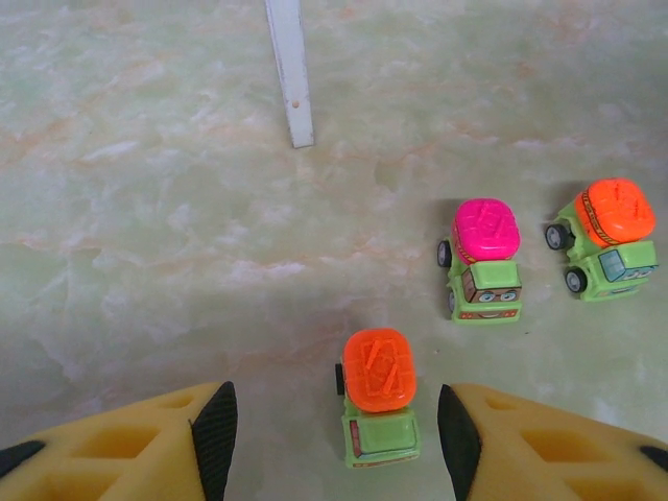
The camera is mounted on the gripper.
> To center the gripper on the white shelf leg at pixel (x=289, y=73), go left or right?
left
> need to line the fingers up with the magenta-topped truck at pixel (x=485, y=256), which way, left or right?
right
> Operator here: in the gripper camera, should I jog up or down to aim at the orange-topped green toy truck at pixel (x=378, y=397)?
down
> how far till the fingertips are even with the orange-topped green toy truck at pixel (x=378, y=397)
31 mm
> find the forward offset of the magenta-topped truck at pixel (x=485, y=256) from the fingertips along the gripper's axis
79 mm
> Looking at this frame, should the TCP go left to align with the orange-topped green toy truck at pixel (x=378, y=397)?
nope
